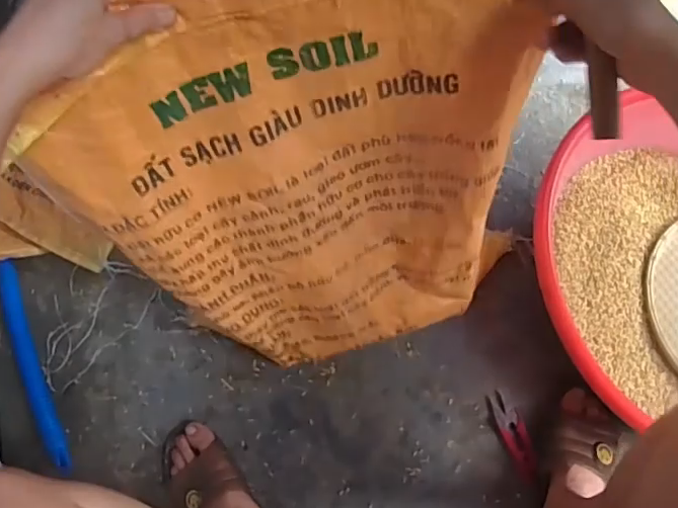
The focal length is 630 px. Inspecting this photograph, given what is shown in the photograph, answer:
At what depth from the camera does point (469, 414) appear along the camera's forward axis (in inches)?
27.56

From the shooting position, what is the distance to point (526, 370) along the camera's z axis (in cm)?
69.6

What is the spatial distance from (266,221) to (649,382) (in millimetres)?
448

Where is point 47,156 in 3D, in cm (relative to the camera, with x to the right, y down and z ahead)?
(-20.8, -7.2, 40.7)

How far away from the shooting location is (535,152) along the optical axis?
0.829 meters

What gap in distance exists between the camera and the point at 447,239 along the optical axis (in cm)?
56.9

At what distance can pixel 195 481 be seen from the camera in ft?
2.138

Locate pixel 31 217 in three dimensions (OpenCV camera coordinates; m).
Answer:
(-0.447, -0.060, 0.828)

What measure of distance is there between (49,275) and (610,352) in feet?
2.393

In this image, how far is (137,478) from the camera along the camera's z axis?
696 millimetres

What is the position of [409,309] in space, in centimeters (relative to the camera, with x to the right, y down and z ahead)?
(7.7, 6.1, 67.3)

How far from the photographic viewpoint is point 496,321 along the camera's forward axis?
2.377 feet

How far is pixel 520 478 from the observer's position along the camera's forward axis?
0.662 meters

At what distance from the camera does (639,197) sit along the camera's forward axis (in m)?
0.722
